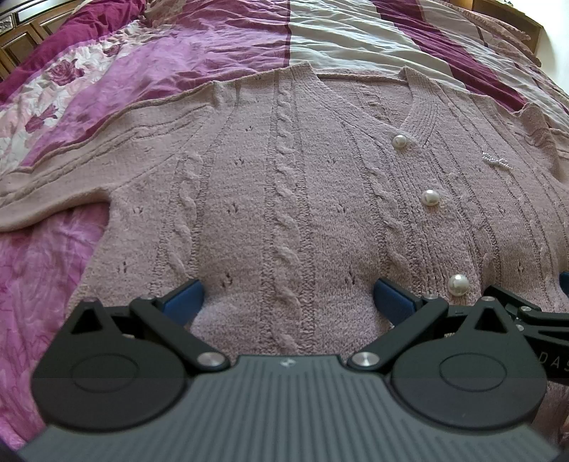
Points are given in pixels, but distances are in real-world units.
how far is it the point at (137, 66) to the point at (118, 413)
=> 59.1 cm.
How far away does the point at (142, 407) sit from the point where this was shot?
=> 3.7 cm.
How far does the point at (118, 413) lie from the point of view of this shot?
=> 3.4 cm.
Between the point at (137, 66) and the point at (92, 224), what's closest to the camera?
=> The point at (92, 224).
I want to know how far the point at (202, 325) is from the point at (92, 224).
=> 12.5 cm.
Which is farther from the spot the photo was taken from, the point at (202, 325) or the point at (436, 180)?
=> The point at (436, 180).
